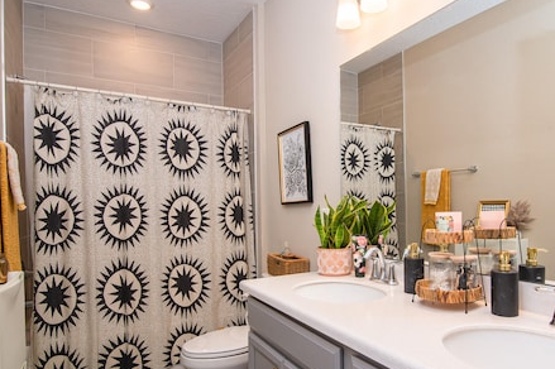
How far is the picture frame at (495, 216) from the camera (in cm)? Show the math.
Opposite edges: (476, 214), (508, 214)
Actual span ≈ 10.1 cm
Span in pixels = 508 − 476 = 32 px
Focal length ≈ 370 px
Distance from the camera = focal length × actual span ÷ span in pixels = 370 × 10.1 ÷ 32 = 116.8 cm
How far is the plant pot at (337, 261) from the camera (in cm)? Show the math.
Opposite edges: (317, 261), (352, 261)
Actual span ≈ 16.9 cm
Span in pixels = 352 − 317 = 35 px
Distance from the camera = focal length × actual span ÷ span in pixels = 370 × 16.9 ÷ 35 = 178.7 cm
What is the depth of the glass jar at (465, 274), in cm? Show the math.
Opposite edges: (464, 254), (468, 289)
Actual span ≈ 11.0 cm
Span in pixels = √((468 − 464)² + (289 − 254)²) = 35 px
Distance from the camera = focal length × actual span ÷ span in pixels = 370 × 11.0 ÷ 35 = 116.3 cm
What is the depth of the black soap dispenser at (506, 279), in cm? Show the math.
Opposite edges: (504, 250), (504, 317)
Actual span ≈ 18.7 cm
Span in pixels = 317 − 250 = 67 px
Distance from the camera = focal length × actual span ÷ span in pixels = 370 × 18.7 ÷ 67 = 103.3 cm
